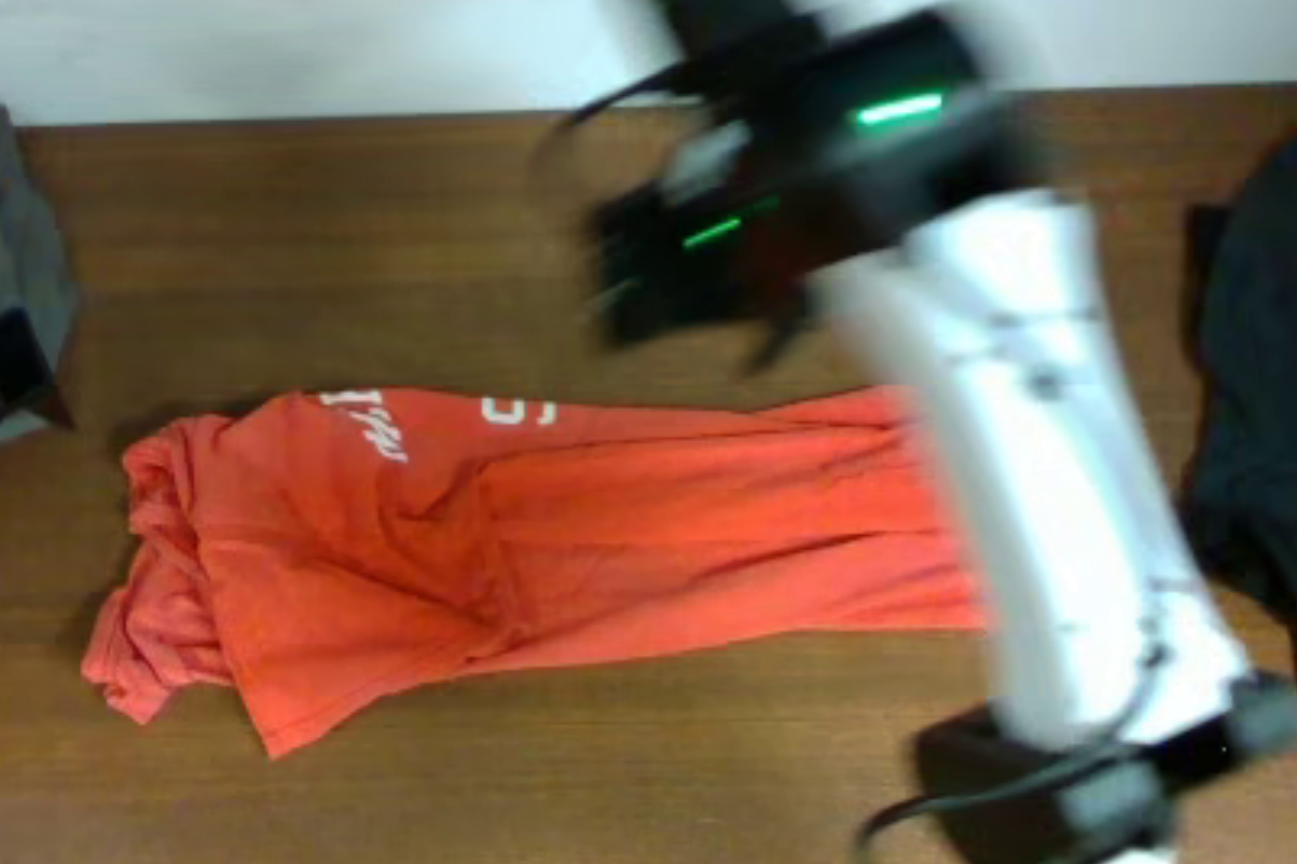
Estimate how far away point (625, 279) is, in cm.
65.0
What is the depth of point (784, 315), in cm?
63.4
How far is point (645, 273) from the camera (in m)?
0.630
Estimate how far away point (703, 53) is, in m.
0.532
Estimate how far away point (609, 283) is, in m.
0.649
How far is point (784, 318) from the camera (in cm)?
63.4
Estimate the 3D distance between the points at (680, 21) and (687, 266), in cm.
12.1
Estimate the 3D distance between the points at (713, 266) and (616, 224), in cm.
6.9
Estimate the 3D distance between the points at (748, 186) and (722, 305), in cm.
15.2
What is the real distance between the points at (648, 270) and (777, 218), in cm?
15.7
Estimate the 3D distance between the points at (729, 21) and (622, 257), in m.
0.153
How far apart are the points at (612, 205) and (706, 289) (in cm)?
6.2
